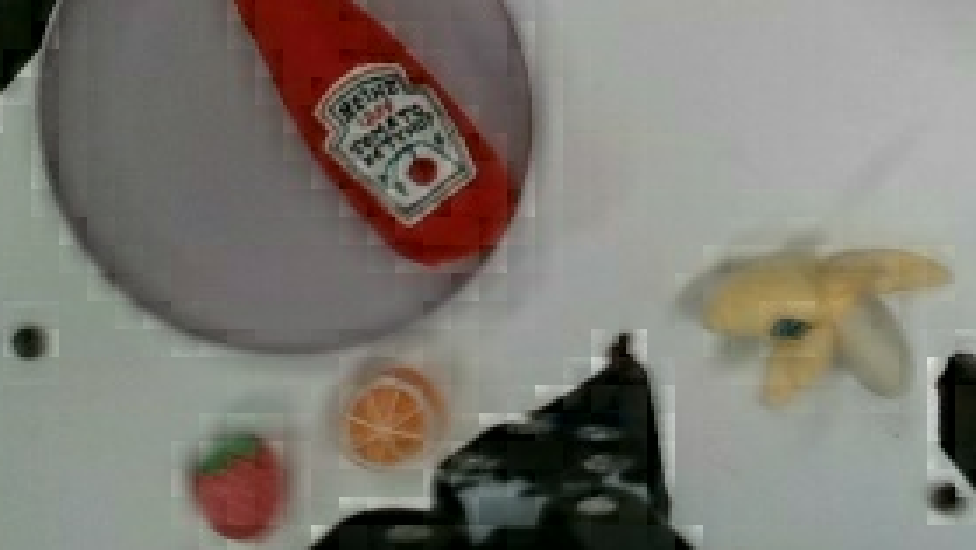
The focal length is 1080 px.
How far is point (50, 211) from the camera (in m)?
0.59
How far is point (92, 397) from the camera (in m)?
0.58
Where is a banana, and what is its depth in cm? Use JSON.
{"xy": [813, 306], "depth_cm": 57.1}
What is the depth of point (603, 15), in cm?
58.8
